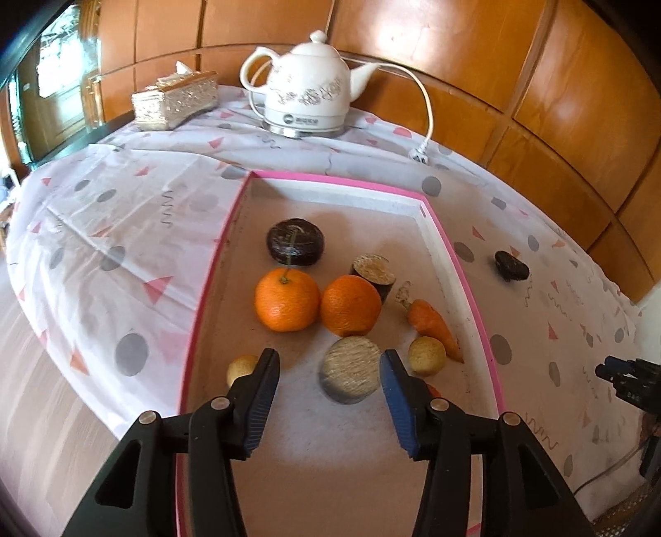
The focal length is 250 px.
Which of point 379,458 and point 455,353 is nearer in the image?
point 379,458

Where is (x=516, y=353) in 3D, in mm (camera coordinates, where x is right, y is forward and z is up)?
(183, 192, -64)

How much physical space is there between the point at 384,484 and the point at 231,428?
11.0 cm

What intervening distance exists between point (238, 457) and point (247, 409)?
0.016m

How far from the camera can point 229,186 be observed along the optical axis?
25.5 centimetres

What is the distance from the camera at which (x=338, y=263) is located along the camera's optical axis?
20.7 centimetres

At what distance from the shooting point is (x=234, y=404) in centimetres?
7.2

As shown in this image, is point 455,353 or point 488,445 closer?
point 488,445

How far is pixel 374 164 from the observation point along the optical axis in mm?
310

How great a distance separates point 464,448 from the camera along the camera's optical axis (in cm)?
5.2

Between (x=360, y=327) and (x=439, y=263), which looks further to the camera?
(x=439, y=263)

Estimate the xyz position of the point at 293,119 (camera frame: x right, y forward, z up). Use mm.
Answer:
(-56, 342, 271)

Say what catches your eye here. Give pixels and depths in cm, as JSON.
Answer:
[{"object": "carrot", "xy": [432, 324], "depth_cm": 16.8}, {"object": "pink-rimmed tray", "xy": [462, 286], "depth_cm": 18.4}, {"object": "small yellow fruit", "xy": [427, 355], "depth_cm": 14.9}]

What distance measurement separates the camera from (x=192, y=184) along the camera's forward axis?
0.816 feet

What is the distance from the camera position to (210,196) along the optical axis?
241 mm

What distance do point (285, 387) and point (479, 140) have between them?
0.540 m

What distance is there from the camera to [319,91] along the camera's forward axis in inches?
11.96

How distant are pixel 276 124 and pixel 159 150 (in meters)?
0.197
